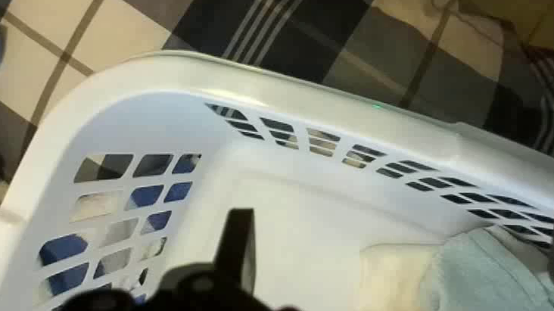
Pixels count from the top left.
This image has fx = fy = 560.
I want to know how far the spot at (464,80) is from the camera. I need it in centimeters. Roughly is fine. 56 centimeters
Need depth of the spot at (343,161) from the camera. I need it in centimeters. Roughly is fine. 55 centimeters
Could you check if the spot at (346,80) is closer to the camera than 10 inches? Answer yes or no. no
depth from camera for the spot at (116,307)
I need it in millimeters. 107 millimeters
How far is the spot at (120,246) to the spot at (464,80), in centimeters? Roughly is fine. 37 centimeters
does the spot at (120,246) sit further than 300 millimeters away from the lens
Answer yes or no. yes
